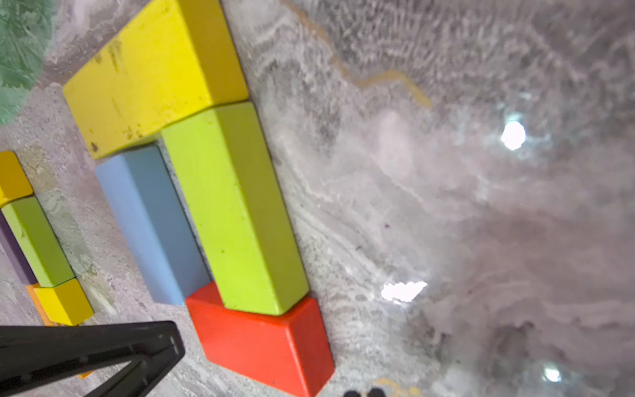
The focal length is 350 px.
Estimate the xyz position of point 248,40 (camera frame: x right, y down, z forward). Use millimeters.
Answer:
(-19, -41, 103)

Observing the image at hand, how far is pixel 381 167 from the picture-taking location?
88 millimetres

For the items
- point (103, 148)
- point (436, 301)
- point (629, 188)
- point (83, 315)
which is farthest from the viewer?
point (83, 315)

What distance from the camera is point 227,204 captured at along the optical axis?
10.8 cm

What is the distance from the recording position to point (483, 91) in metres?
0.067

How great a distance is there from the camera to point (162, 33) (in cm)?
10.2

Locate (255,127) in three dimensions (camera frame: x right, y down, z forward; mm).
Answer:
(-17, -19, 108)

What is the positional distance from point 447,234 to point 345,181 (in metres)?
0.030

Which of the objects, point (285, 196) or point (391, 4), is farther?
point (285, 196)

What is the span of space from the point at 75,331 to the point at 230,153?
0.098 metres

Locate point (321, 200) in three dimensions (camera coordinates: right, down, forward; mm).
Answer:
(2, 1, 105)

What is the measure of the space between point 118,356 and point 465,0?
0.160 metres

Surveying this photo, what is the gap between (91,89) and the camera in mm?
139

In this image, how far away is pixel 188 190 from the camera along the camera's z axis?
4.66 inches

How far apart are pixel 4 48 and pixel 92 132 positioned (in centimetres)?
11.8

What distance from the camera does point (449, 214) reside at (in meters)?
0.080

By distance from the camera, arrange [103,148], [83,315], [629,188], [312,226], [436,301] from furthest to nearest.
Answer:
[83,315] > [103,148] > [312,226] > [436,301] > [629,188]

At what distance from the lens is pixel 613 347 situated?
0.065m

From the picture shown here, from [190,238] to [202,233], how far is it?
0.122 ft

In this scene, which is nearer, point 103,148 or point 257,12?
point 257,12

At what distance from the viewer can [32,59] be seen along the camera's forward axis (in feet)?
0.655

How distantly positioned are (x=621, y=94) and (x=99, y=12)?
16.9 cm
